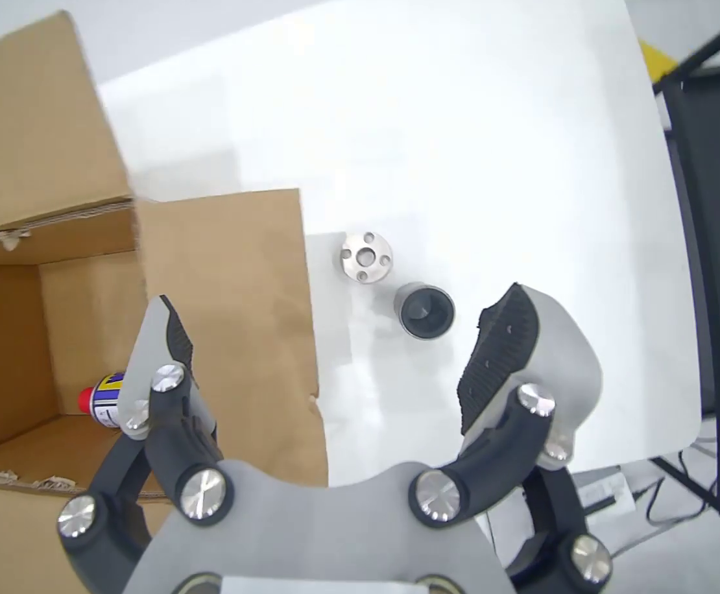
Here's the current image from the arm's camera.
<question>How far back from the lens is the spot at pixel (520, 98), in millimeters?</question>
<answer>332 mm</answer>
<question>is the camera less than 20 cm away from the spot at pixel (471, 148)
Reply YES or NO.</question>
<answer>NO</answer>
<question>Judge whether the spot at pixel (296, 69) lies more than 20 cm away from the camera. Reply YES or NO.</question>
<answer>YES</answer>
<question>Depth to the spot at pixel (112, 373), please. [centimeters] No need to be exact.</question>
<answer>39 cm</answer>
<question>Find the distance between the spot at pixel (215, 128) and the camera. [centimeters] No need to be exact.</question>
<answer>36 cm</answer>
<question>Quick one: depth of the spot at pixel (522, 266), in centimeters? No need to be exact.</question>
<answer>35 cm</answer>
